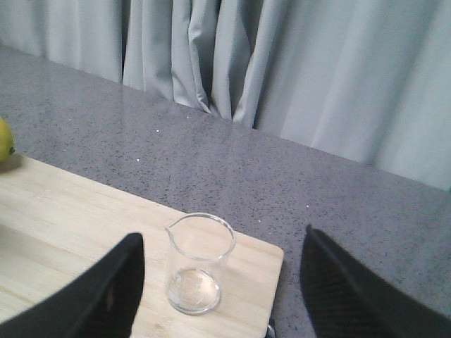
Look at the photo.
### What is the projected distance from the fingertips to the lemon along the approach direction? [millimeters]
Roughly 239 millimetres

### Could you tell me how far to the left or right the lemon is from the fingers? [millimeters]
Left by 219 millimetres

